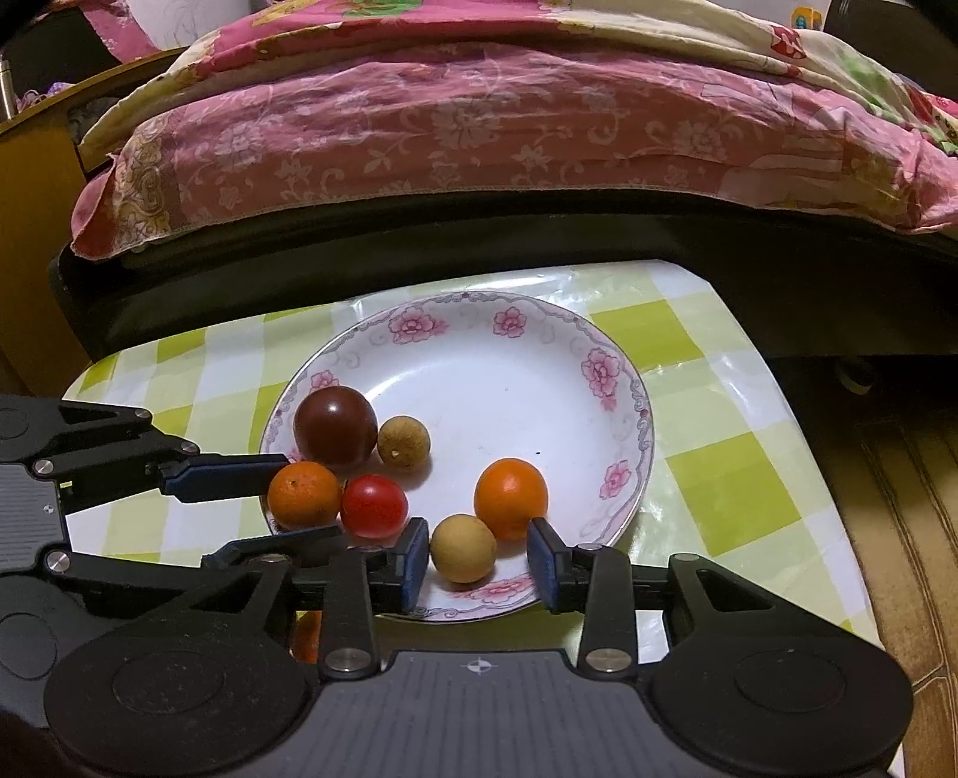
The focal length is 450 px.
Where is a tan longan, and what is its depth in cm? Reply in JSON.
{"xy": [463, 547], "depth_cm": 15.0}
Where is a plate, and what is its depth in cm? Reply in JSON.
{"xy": [623, 383], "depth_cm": 19.9}
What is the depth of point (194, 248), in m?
0.288
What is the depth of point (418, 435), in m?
0.198
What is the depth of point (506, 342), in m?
0.246
